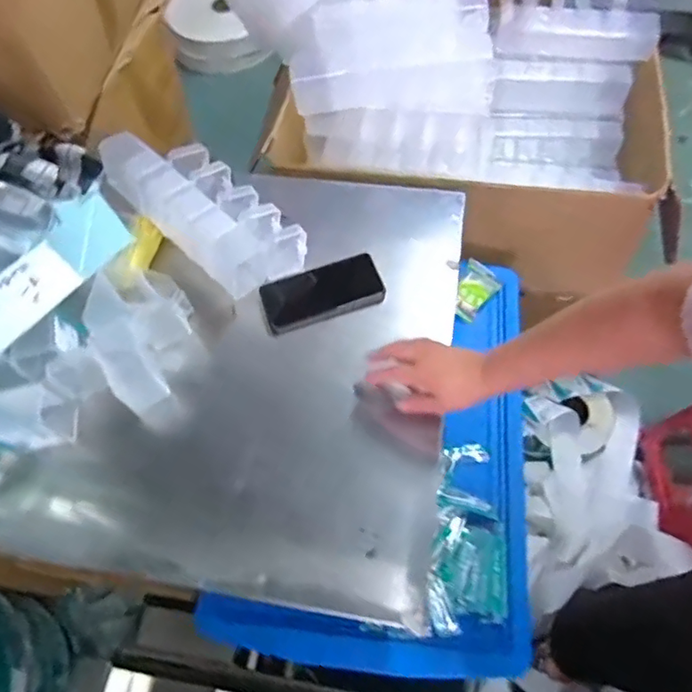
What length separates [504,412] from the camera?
2.734 ft

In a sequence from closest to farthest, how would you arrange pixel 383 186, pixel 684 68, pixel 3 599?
1. pixel 383 186
2. pixel 3 599
3. pixel 684 68

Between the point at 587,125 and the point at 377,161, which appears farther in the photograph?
the point at 587,125

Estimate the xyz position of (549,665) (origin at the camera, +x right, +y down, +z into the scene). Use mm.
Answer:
(367, 578, 1007)

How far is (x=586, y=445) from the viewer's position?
1.199 metres

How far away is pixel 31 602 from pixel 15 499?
41.0cm

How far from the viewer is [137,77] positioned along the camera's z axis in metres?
1.175

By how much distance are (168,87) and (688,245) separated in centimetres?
146.6

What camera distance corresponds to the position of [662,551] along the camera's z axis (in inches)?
42.50

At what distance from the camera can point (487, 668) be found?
69.7 cm

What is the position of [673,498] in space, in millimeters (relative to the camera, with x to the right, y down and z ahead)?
(681, 317, 1158)

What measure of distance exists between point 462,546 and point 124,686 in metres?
0.563

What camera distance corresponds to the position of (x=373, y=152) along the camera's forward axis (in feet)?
3.041

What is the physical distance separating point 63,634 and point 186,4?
1791mm

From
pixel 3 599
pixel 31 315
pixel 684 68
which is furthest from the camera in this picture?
pixel 684 68

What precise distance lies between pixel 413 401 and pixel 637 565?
766 mm

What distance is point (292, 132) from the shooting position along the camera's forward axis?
964 millimetres

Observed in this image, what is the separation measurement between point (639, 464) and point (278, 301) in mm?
877

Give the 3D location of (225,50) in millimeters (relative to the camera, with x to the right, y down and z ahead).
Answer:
(-412, -1012, 1907)

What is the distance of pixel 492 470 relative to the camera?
0.818 meters

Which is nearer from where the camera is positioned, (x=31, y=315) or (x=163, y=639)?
(x=31, y=315)

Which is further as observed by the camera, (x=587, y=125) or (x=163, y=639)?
(x=587, y=125)

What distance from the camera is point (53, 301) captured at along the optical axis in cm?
70.6
